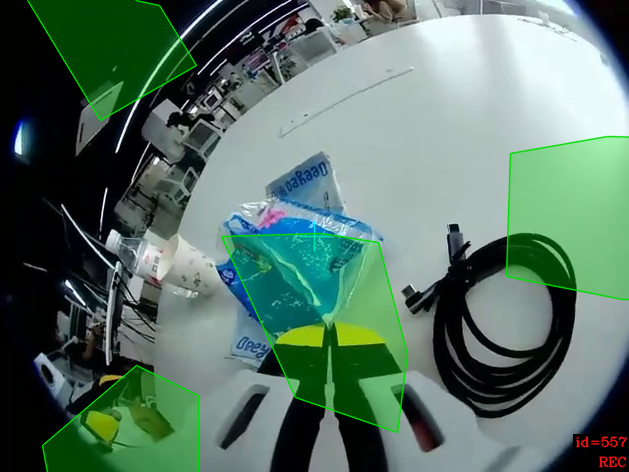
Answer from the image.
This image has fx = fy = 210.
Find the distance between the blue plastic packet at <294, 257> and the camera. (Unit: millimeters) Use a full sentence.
The blue plastic packet at <294, 257> has a depth from the camera of 138 mm.
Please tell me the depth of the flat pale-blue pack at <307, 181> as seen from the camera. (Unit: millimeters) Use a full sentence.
The range from the camera to the flat pale-blue pack at <307, 181> is 225 mm.
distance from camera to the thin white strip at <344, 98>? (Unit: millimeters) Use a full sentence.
The depth of the thin white strip at <344, 98> is 329 mm.
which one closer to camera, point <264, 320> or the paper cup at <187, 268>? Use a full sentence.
In this photo, of point <264, 320> and the paper cup at <187, 268>, the one closer to the camera is point <264, 320>.
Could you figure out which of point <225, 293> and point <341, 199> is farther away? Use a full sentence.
Checking point <225, 293> against point <341, 199>, the farther from the camera turns out to be point <225, 293>.
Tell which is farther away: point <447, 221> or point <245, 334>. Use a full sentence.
When point <447, 221> and point <245, 334> are compared by camera distance, the farther is point <245, 334>.
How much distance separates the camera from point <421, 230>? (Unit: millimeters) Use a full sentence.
From the viewpoint of this photo, point <421, 230> is 146 mm away.
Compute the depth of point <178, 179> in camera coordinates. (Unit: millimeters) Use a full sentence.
By my estimate, point <178, 179> is 2467 mm from the camera.
